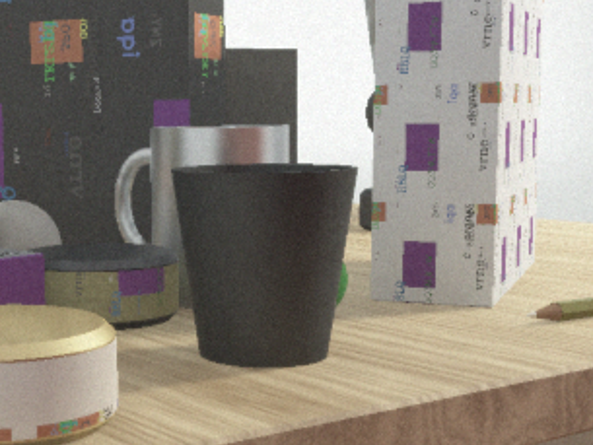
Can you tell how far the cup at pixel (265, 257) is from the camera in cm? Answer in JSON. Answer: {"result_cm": 46.4}
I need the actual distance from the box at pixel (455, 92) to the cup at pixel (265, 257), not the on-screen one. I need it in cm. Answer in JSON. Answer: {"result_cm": 20.3}
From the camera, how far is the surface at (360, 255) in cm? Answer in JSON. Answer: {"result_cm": 84.4}
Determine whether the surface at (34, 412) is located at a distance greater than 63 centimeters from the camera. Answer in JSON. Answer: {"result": false}
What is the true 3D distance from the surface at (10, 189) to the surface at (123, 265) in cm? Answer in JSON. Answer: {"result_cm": 23.7}
